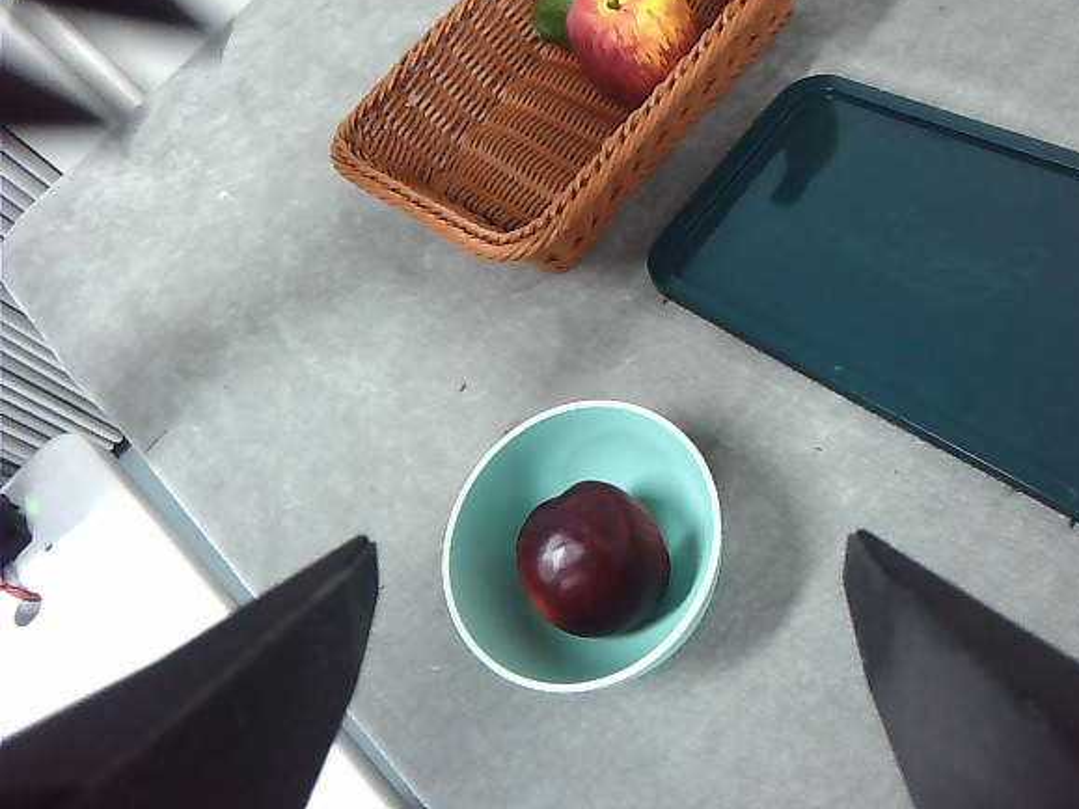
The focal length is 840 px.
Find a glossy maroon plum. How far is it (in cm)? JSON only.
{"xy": [593, 558], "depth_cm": 31.2}
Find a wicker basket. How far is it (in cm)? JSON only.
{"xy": [543, 122], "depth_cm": 54.4}
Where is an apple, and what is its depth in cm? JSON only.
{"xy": [632, 27], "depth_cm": 45.8}
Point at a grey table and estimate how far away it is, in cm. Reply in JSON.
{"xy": [282, 343], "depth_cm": 53.3}
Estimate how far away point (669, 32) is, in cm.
46.0
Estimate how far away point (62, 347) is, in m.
0.606
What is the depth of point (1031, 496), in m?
0.343
